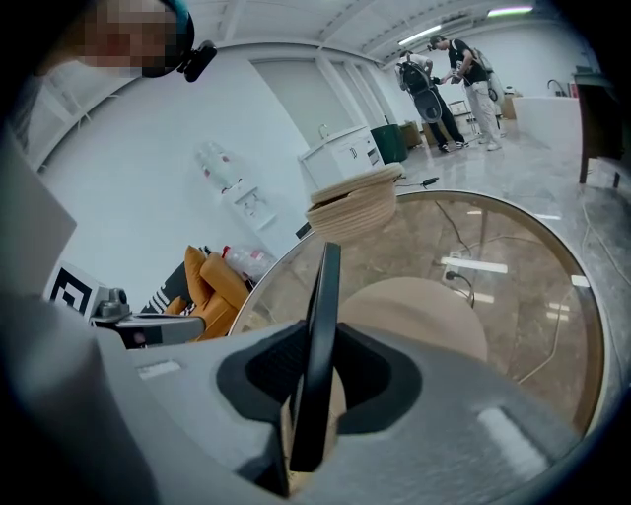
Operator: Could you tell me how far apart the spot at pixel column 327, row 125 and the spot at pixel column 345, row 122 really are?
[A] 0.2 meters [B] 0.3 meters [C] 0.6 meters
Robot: C
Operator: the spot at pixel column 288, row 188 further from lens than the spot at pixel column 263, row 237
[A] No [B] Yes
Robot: B
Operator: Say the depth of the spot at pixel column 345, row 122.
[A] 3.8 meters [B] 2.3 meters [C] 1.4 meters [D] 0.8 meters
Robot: B
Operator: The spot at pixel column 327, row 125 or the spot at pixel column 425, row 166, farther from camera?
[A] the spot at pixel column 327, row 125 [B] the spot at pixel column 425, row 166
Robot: A
